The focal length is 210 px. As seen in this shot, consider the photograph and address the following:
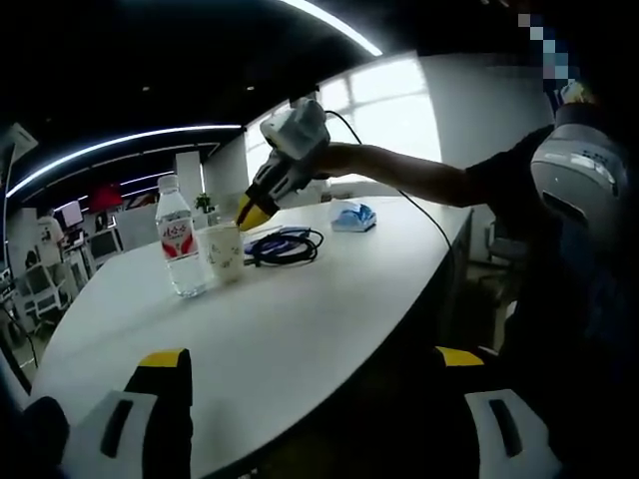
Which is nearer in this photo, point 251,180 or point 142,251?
point 142,251

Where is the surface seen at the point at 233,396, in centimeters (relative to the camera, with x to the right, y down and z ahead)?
(-5.7, 9.8, 11.3)

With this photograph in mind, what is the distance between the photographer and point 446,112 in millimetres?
1610

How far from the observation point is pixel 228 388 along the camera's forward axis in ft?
0.39

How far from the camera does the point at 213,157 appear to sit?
5592 millimetres

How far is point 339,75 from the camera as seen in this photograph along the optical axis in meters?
2.36

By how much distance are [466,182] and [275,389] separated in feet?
1.34

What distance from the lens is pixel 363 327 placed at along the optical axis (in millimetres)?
179

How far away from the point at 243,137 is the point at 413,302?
5.55 metres

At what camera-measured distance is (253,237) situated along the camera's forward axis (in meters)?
0.64

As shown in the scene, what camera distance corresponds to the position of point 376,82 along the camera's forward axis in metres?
2.05

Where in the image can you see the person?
[569,220]

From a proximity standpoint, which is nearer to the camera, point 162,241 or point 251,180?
point 162,241

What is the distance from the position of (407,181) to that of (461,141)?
7.313 feet

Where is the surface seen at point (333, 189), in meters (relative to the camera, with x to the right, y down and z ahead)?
(0.279, -0.979, 3.087)

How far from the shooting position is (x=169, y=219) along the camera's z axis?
0.747 feet

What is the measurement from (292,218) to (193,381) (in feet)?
2.85

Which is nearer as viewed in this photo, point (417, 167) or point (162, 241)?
point (162, 241)

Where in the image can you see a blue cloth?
[353,217]

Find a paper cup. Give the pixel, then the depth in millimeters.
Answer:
(224, 251), 296 millimeters

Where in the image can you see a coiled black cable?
(285,245)

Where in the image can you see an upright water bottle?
(178, 239)

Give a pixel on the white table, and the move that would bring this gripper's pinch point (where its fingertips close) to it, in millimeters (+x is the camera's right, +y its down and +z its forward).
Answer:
[300, 319], offset (-13, 15, 80)
